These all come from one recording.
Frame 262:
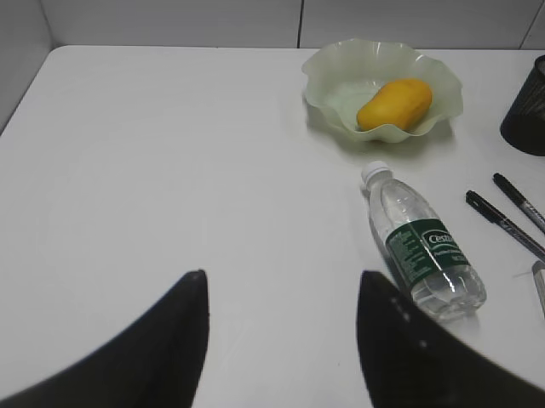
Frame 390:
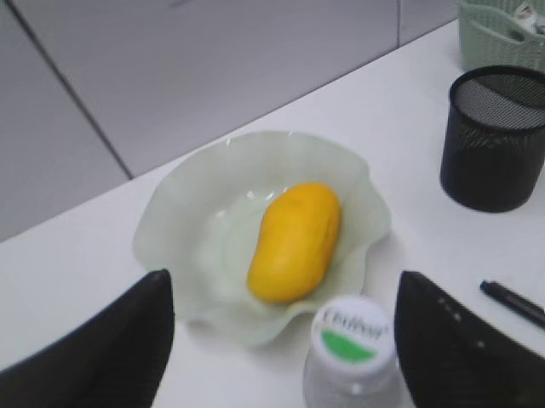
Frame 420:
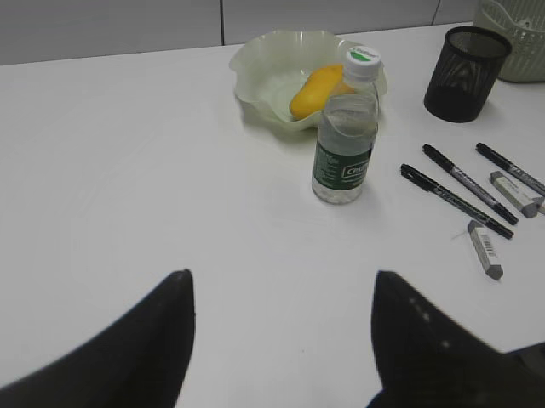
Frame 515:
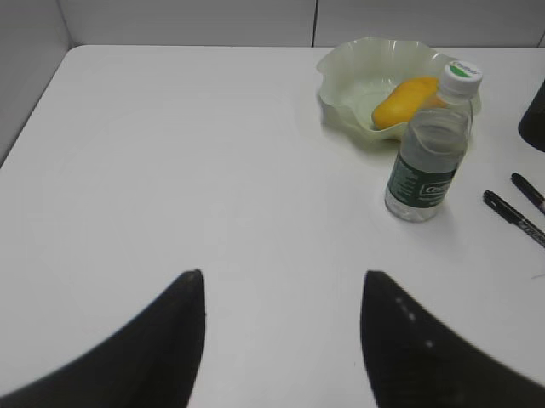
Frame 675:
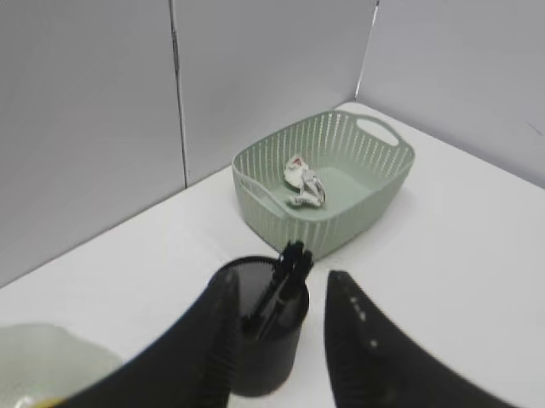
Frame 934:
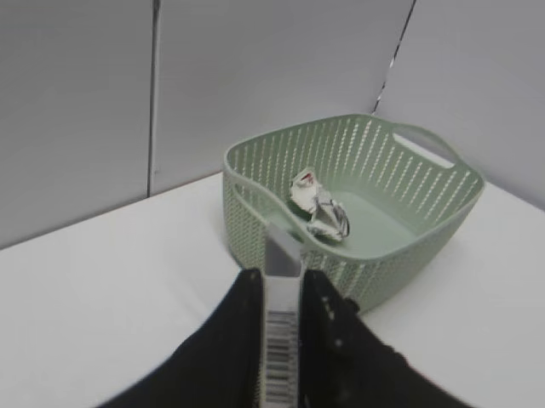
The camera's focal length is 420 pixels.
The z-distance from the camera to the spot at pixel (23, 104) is 27.1 centimetres.
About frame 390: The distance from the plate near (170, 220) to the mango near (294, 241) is 12.4 centimetres.
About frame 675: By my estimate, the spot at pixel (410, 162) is 49.7 centimetres from the camera.
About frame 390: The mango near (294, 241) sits 31.9 centimetres from the camera.
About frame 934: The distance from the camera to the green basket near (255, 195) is 28.8 centimetres.
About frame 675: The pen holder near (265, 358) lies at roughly 30.8 centimetres from the camera.
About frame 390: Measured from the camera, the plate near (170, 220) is 37.9 centimetres away.
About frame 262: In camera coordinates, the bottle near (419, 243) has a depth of 37.5 centimetres.
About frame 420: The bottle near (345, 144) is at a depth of 40.3 centimetres.
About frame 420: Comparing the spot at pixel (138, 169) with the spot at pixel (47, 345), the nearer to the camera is the spot at pixel (47, 345).
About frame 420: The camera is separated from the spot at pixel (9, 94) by 58.3 centimetres.
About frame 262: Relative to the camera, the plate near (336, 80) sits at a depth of 61.0 centimetres.
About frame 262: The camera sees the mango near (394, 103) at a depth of 51.7 centimetres.
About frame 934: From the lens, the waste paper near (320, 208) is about 39.5 centimetres away.
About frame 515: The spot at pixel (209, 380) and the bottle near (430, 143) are 27.4 centimetres apart.
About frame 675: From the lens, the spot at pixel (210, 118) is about 53.2 centimetres away.
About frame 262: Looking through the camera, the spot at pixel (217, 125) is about 55.3 centimetres away.
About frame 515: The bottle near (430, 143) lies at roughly 37.7 centimetres from the camera.
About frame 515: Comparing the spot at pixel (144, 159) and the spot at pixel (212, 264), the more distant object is the spot at pixel (144, 159).
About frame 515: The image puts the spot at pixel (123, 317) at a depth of 36.6 centimetres.
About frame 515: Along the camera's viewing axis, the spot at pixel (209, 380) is 33.3 centimetres out.
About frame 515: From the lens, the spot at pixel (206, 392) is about 32.7 centimetres away.
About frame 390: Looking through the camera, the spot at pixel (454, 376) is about 8.4 centimetres away.
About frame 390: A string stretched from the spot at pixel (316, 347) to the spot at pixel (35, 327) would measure 32.5 centimetres.
